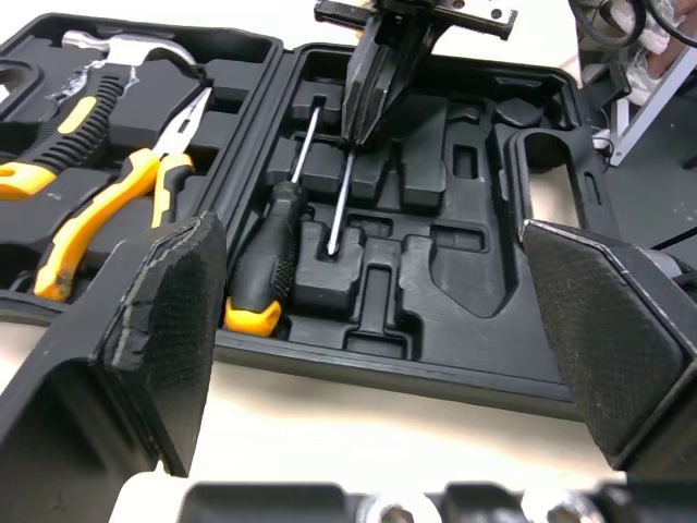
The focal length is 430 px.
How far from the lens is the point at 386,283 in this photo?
8.13 inches

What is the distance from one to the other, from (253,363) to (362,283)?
6.1cm

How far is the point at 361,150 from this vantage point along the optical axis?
0.240 metres

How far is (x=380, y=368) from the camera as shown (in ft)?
0.528

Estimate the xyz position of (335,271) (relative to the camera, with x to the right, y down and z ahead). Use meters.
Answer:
(-0.005, 0.005, 0.193)

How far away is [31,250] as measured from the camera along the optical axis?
18.9 centimetres

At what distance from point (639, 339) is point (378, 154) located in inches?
7.52

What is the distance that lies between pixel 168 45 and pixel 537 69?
23.9cm

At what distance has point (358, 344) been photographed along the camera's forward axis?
191 millimetres

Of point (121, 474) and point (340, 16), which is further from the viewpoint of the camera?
point (340, 16)

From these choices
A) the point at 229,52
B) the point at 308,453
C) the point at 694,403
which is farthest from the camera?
the point at 229,52

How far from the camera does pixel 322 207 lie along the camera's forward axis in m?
0.230

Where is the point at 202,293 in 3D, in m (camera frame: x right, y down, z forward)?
(-0.027, 0.006, 0.080)

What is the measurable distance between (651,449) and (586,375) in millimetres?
16

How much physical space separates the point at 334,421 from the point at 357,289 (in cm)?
5.8

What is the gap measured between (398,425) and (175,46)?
0.881 ft

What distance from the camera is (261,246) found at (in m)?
0.193

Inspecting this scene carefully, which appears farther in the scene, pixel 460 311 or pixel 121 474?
pixel 460 311

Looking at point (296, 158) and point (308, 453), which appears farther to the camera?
point (296, 158)

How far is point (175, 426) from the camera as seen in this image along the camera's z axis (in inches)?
2.62

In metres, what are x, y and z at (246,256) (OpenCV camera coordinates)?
(-0.045, -0.002, 0.192)

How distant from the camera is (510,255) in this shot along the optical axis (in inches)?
8.11

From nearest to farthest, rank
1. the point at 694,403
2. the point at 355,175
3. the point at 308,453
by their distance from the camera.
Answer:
the point at 694,403, the point at 308,453, the point at 355,175
